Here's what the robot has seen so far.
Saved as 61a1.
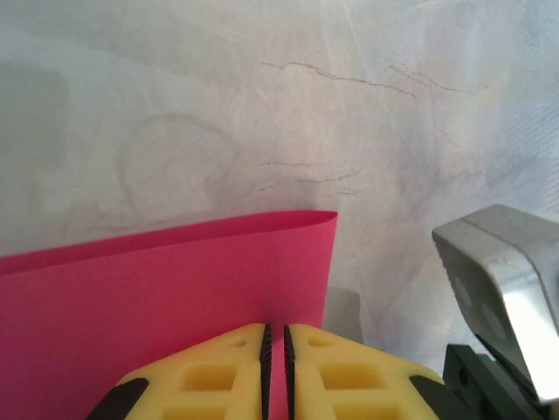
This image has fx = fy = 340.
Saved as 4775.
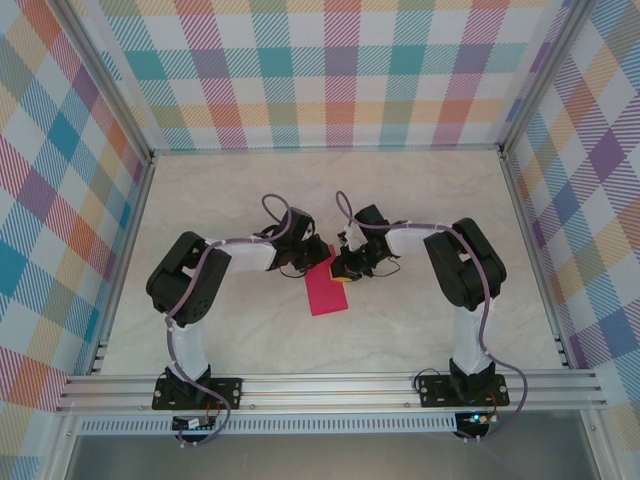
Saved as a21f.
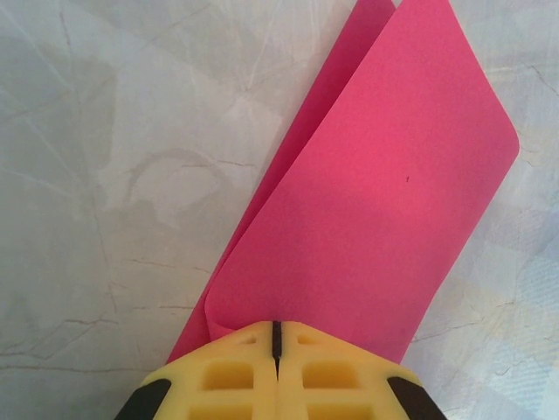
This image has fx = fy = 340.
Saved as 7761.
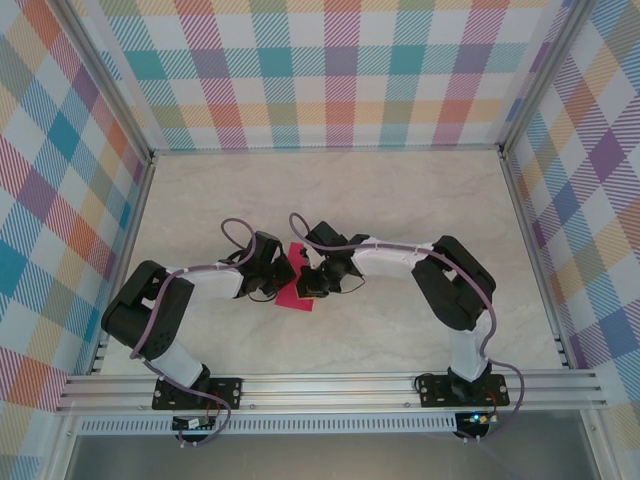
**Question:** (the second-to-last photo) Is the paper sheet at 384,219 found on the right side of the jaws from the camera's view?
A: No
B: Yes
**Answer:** B

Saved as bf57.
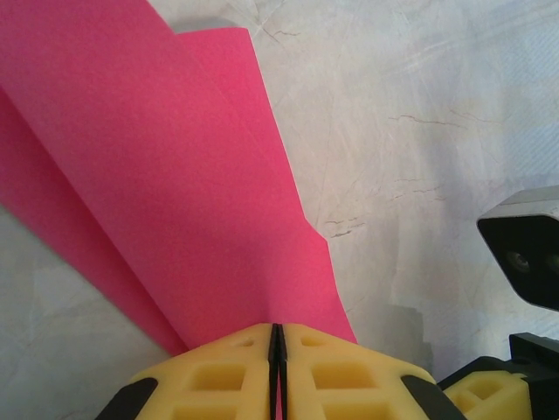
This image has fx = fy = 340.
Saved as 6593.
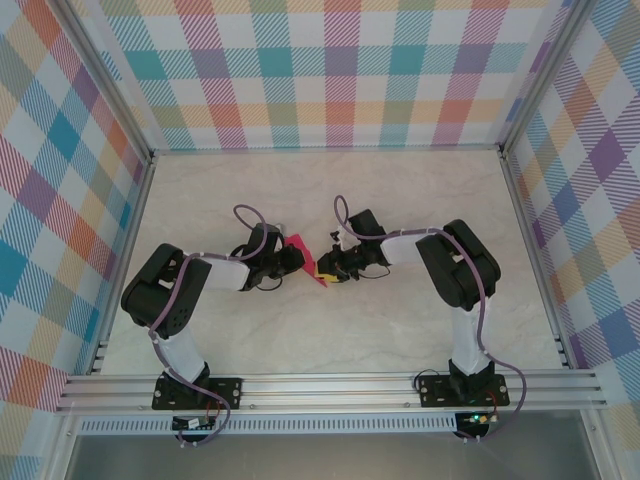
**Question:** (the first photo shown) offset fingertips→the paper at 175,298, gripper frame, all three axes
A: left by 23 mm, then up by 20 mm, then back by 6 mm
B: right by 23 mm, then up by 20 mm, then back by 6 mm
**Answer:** A

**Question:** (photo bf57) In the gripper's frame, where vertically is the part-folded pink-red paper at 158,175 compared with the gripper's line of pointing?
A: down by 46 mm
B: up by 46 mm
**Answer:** B

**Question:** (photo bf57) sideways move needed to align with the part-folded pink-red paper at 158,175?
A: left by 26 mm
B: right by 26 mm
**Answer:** A

